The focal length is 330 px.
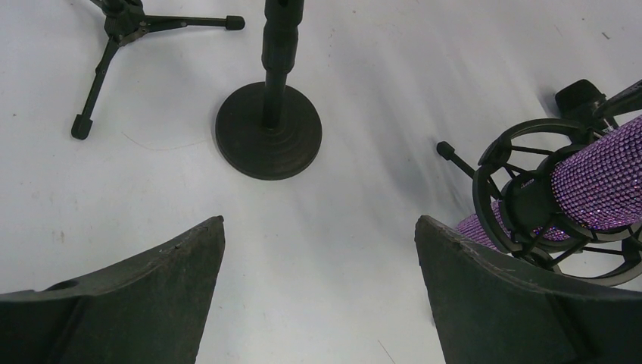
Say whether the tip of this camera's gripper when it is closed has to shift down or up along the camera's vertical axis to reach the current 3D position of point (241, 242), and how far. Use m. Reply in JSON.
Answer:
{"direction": "down", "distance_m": 0.037}

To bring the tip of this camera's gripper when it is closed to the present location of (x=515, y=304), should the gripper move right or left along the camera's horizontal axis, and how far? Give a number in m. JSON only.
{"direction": "right", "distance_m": 0.044}

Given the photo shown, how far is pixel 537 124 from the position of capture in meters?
0.194

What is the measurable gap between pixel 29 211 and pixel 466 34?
54.7 cm

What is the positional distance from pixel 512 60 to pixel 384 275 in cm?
36.8

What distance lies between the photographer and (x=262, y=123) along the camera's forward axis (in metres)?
0.329

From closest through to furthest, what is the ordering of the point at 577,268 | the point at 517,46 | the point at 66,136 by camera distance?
the point at 66,136
the point at 577,268
the point at 517,46

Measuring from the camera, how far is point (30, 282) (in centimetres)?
26.0

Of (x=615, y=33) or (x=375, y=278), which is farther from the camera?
(x=615, y=33)

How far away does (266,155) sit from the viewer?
32.4cm

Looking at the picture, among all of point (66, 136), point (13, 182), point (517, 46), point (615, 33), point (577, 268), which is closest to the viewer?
point (13, 182)

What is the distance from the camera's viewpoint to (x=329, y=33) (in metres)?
0.410

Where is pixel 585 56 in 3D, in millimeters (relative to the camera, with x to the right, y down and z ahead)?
(407, -195, 501)

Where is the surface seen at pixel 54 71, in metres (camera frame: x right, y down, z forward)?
(-0.268, -0.110, 0.321)

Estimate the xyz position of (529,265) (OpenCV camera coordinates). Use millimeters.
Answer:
(56, 23, 88)

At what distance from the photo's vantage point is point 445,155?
0.374 m

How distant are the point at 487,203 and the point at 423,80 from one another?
0.274 meters

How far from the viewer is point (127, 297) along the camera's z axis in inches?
2.96

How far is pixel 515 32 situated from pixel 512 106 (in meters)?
0.139

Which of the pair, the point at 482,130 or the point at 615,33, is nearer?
the point at 482,130

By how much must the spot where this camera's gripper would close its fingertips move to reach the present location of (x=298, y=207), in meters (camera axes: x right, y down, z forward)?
(-0.023, 0.006, 0.178)

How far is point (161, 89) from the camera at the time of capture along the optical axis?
1.111ft

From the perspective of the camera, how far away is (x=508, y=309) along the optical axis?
75mm

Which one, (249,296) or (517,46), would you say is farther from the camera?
(517,46)

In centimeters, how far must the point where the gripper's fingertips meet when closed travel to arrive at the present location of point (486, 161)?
11.0

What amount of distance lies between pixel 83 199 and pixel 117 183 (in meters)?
0.030

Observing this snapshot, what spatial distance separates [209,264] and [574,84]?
0.497m
